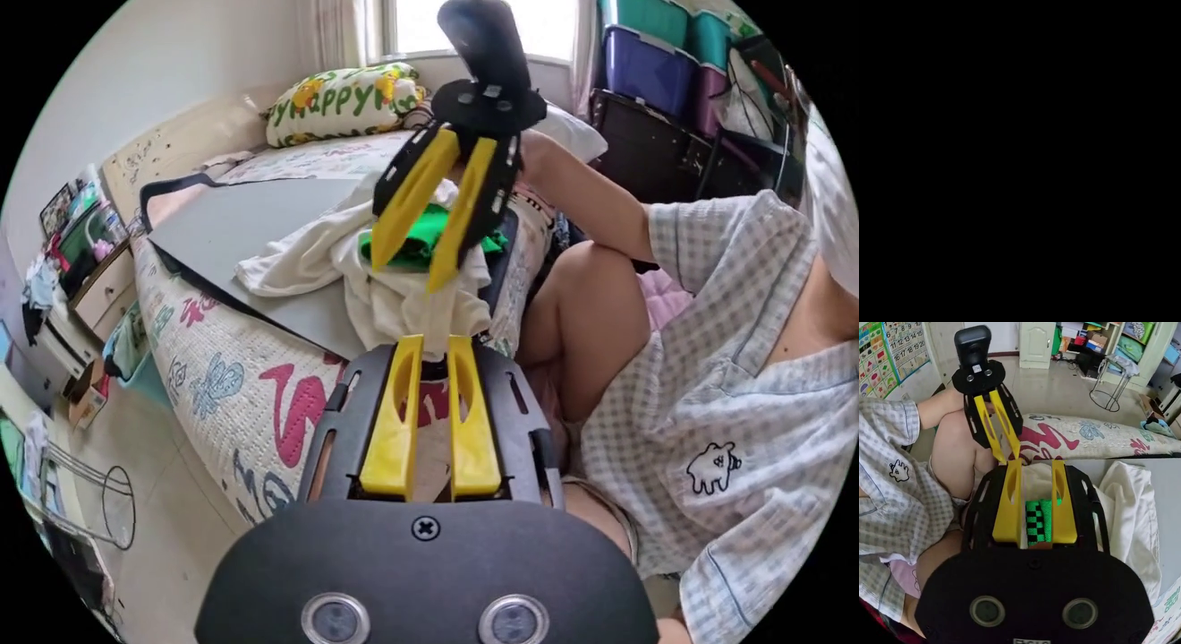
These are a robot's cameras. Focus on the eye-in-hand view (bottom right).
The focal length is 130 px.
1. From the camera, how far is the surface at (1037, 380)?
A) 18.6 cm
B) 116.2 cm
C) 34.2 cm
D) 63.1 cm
B)
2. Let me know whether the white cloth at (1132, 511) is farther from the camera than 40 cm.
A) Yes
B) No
B)
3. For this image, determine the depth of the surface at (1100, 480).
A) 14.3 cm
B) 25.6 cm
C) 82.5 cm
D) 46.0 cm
B)
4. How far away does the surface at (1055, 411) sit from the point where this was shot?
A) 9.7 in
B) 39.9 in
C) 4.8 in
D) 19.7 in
B)
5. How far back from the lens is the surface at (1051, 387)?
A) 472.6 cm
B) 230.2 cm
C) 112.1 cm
C)
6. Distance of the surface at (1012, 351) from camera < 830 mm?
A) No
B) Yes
A)
